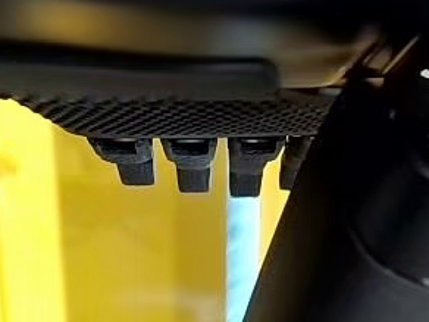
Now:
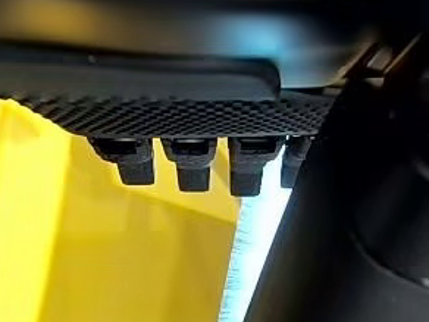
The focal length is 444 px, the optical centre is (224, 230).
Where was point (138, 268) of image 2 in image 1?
hidden
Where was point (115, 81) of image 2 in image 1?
on the gripper
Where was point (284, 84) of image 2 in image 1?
on the gripper
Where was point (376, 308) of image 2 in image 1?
on the gripper
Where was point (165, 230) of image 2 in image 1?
hidden
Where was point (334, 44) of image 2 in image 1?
on the gripper
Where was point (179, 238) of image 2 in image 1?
hidden
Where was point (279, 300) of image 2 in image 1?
on the gripper
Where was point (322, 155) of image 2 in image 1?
on the gripper
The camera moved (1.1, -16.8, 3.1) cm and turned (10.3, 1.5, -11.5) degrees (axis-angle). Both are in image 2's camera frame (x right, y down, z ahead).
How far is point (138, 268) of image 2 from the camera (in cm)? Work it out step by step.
Same point in image 1: hidden, so can't triangulate
Estimated depth ≈ 62.3 cm
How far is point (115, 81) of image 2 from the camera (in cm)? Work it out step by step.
Same point in image 1: it moves with the camera, so can't triangulate
Estimated depth ≈ 6.7 cm
